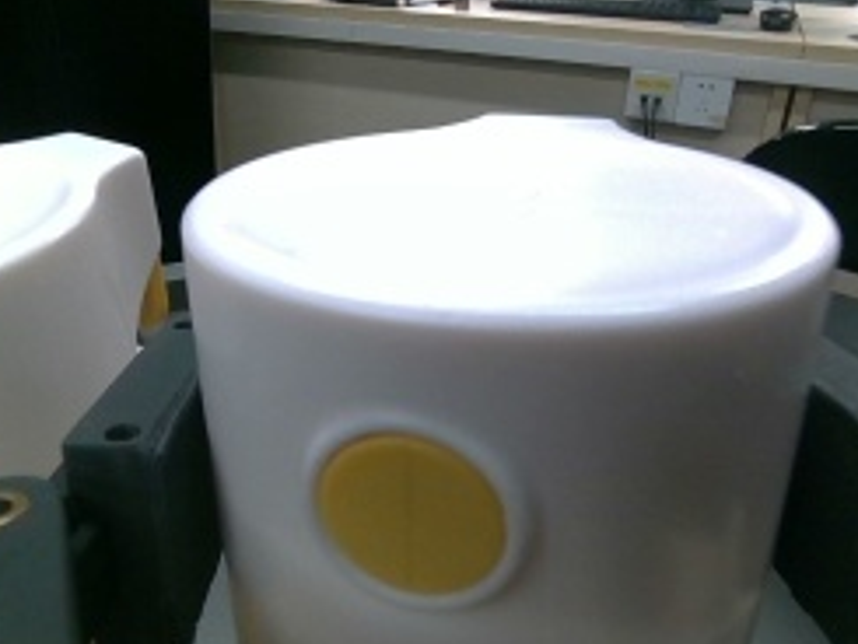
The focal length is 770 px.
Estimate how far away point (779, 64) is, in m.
1.229
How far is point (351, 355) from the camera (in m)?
0.059
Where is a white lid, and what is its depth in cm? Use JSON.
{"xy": [509, 323], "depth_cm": 5.6}
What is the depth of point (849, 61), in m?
1.196
